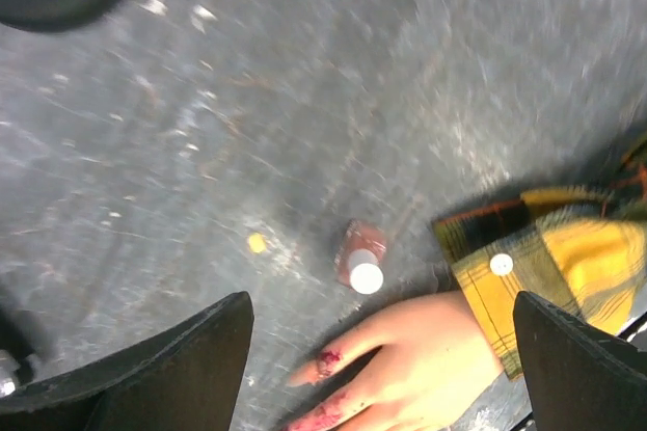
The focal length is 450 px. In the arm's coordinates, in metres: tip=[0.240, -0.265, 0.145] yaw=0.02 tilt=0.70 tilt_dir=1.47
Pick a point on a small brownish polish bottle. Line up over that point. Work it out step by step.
Small brownish polish bottle: at (365, 243)
Spot straight below the gripper: (366, 244)
Gap right in the image ≈ -0.001 m
Gap up in the image ≈ 0.000 m
Image right, in the arm's axes = (cos(yaw), sin(yaw)) = (cos(0.02), sin(0.02)) = (1.000, 0.020)
Image up, in the arm's axes = (-sin(yaw), cos(yaw)) = (-0.020, 1.000)
Move = gap right · image right + gap up · image up = -0.001 · (1.000, 0.020) + 0.000 · (-0.020, 1.000) = (-0.001, 0.000) m
New position = tip + move = (0.240, -0.265) + (-0.001, 0.000) = (0.239, -0.265) m
Distance to move = √((-0.001)² + 0.000²) = 0.001 m
Lined up before moving (within 0.02 m)? 0.001 < 0.02, so yes
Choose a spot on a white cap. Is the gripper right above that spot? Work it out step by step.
White cap: at (365, 273)
Spot straight below the gripper: (366, 244)
Gap right in the image ≈ -0.002 m
Gap up in the image ≈ -0.011 m
Image right, in the arm's axes = (cos(yaw), sin(yaw)) = (cos(0.02), sin(0.02)) = (1.000, 0.020)
Image up, in the arm's axes = (-sin(yaw), cos(yaw)) = (-0.020, 1.000)
Move = gap right · image right + gap up · image up = -0.002 · (1.000, 0.020) + (-0.011) · (-0.020, 1.000) = (-0.002, -0.011) m
New position = tip + move = (0.240, -0.265) + (-0.002, -0.011) = (0.238, -0.276) m
Distance to move = √((-0.002)² + (-0.011)²) = 0.011 m
Lined up (within 0.02 m)? 0.011 < 0.02, so yes
